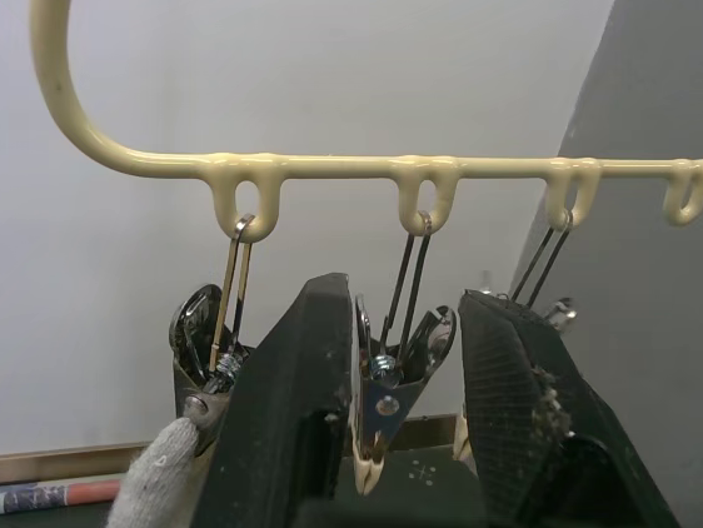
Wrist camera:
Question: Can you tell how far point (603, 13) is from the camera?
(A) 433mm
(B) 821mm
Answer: B

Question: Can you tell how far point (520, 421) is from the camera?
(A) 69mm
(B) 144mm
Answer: A

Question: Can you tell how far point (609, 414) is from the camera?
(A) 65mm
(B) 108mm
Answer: A

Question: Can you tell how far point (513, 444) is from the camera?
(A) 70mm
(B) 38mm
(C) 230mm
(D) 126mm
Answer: A

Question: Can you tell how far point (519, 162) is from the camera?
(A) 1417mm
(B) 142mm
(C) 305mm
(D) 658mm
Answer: B

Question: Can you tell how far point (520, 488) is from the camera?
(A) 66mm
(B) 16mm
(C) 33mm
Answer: A

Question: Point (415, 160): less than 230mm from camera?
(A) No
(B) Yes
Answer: B

